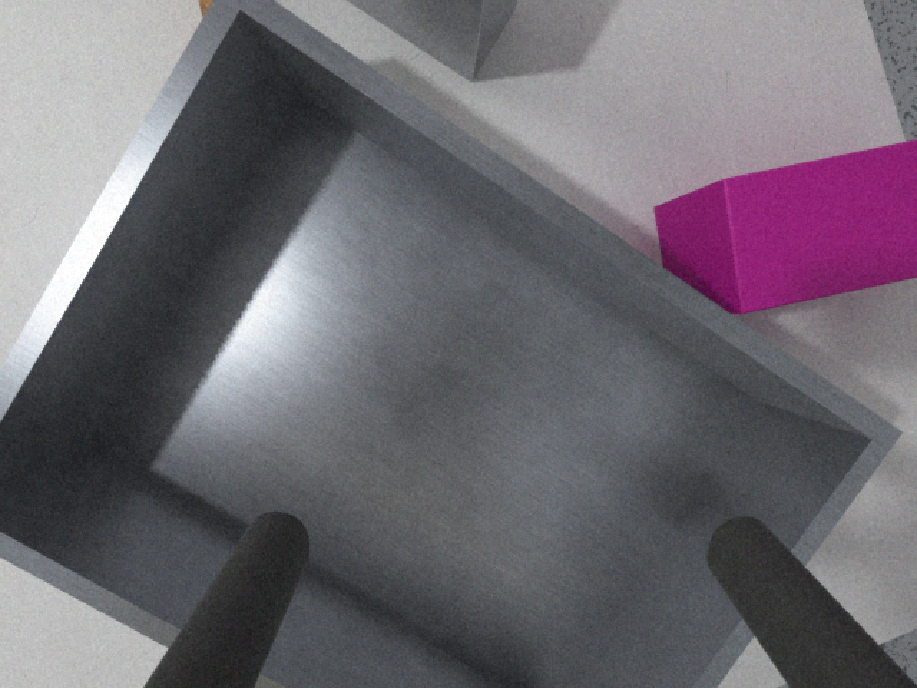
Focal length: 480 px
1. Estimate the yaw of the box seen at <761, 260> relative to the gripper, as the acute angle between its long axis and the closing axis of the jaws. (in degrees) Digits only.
12
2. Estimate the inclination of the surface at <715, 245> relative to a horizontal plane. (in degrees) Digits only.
90
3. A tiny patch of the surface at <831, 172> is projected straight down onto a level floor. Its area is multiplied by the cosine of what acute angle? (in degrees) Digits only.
0
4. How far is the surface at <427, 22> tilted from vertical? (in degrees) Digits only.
0
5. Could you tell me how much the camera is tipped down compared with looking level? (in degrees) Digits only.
84
